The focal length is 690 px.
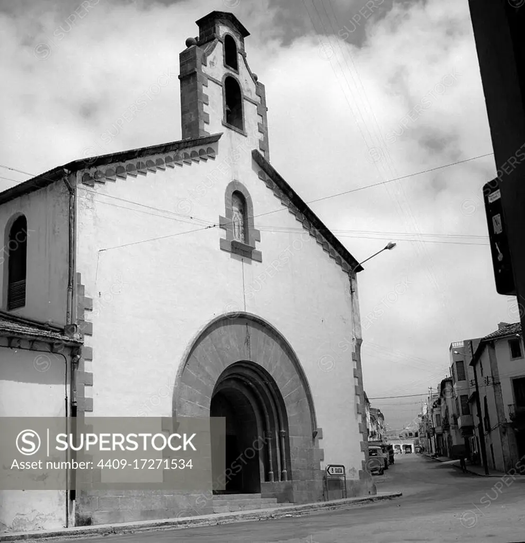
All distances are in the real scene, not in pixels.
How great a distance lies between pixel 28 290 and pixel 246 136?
8365 mm

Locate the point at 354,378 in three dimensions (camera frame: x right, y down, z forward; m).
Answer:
(2.98, 3.47, 22.31)

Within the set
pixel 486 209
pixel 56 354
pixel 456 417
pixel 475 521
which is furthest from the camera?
pixel 456 417

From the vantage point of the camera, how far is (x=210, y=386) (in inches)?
675

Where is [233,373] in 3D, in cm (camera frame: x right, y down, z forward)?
(-78, 273, 1858)

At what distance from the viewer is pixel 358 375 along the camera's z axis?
22.5m

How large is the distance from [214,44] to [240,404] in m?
10.6

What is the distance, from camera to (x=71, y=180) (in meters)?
15.2

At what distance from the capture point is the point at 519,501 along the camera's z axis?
16.5 meters

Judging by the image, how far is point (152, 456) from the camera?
15.0 m

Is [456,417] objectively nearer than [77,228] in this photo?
No

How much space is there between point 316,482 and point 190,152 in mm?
9759

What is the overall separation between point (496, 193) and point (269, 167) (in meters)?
18.5

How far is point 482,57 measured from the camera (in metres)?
2.46

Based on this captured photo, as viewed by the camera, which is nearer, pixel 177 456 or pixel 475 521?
pixel 475 521

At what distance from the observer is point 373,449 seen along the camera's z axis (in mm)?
47531

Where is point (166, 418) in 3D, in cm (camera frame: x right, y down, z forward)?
(-217, 333, 1562)

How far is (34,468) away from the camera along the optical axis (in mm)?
13039

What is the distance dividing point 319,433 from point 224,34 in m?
12.4

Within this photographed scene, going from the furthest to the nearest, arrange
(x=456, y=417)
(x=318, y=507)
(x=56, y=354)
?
(x=456, y=417) → (x=318, y=507) → (x=56, y=354)

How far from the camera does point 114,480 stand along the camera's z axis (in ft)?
46.3

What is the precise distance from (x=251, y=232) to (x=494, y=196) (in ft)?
56.6
